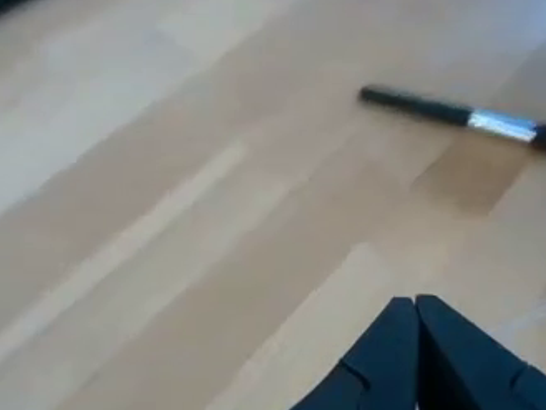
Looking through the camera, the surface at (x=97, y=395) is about 24.9 centimeters away.
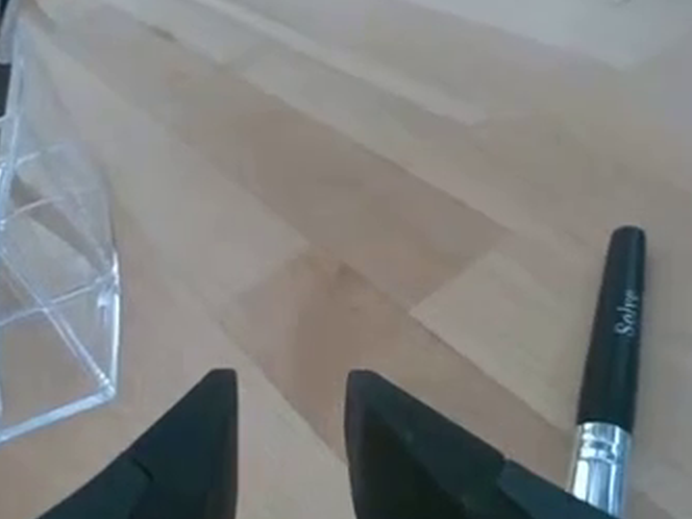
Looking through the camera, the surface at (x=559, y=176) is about 26.0 centimeters away.
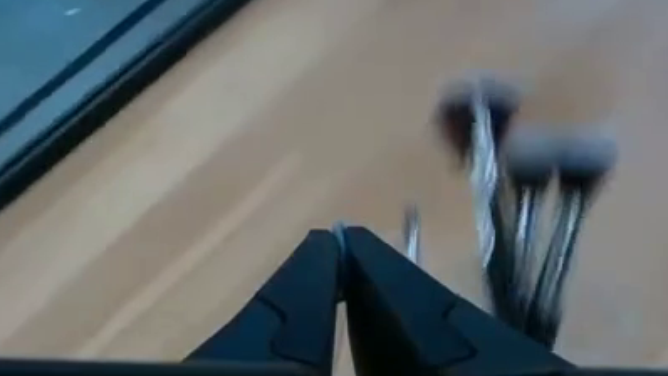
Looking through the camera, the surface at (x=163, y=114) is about 41.6 centimeters away.
